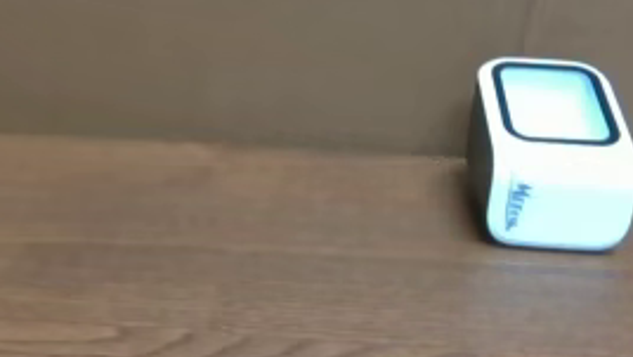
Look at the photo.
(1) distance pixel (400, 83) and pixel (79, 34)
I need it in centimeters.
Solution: 25.8 centimetres
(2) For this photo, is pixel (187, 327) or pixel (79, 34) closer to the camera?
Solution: pixel (187, 327)
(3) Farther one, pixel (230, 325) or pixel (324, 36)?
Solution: pixel (324, 36)
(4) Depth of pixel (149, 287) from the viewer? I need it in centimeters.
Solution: 43.1 centimetres
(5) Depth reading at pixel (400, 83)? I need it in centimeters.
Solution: 62.3 centimetres
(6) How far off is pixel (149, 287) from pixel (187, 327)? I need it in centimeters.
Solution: 4.4 centimetres
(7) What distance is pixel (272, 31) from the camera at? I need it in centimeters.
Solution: 60.9 centimetres
